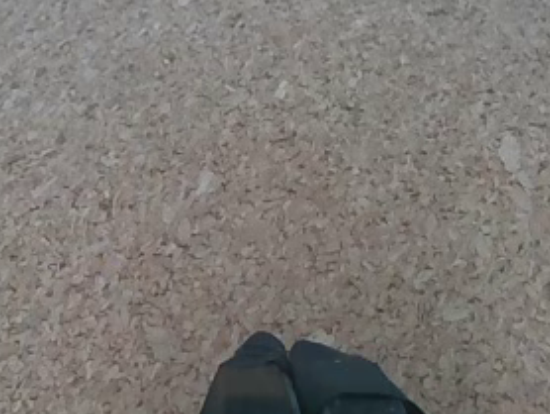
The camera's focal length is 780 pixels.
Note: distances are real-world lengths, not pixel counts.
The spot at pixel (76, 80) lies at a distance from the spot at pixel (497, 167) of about 7.8 cm.
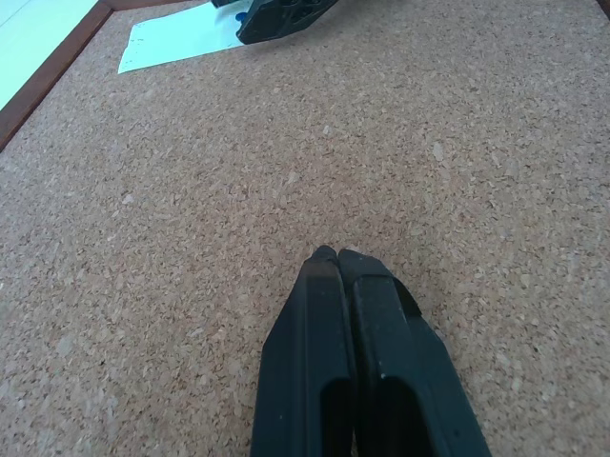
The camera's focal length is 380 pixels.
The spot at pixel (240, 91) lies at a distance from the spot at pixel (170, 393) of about 12.2 cm.
